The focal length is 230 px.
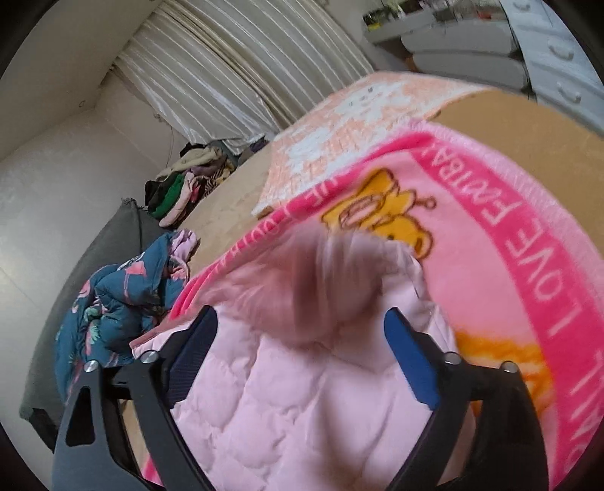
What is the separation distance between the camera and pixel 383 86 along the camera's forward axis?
0.76 m

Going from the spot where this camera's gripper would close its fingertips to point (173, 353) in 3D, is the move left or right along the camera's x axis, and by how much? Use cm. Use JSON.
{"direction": "left", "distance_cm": 4.6}

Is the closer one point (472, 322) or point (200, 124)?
point (472, 322)

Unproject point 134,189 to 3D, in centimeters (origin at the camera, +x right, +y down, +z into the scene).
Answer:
(-188.9, -65.9, 207.7)

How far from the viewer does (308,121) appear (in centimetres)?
111.8

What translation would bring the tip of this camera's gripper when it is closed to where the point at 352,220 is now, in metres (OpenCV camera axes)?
(0.088, -0.084, 0.265)

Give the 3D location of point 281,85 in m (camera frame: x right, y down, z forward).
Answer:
(-0.198, -1.690, 1.974)

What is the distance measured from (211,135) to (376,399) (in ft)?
9.06

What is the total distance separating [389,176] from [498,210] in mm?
207

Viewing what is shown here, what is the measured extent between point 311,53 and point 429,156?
7.670 ft

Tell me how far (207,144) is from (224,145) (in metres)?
0.21

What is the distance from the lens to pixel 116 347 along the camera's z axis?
66.8 cm

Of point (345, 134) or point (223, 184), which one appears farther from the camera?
point (223, 184)

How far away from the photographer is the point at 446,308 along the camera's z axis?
204mm

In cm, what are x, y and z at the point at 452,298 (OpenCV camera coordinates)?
(16.2, 5.4, 20.6)

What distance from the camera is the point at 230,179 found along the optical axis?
4.936ft

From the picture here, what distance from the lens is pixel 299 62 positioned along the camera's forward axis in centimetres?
181.9

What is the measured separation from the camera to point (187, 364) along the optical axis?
0.231 ft

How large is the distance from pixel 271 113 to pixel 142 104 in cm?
168.4

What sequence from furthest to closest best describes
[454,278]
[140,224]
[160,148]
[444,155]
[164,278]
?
[160,148] → [140,224] → [164,278] → [444,155] → [454,278]

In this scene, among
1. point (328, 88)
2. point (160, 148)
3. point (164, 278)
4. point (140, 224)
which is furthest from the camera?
point (160, 148)

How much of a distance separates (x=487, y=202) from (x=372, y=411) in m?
0.28

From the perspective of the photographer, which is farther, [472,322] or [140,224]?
[140,224]

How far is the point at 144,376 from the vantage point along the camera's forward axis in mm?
54

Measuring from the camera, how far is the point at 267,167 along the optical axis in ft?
3.41

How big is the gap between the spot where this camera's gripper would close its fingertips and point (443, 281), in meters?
0.19

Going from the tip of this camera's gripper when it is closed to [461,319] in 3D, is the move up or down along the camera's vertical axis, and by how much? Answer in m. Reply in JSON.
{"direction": "down", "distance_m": 0.036}
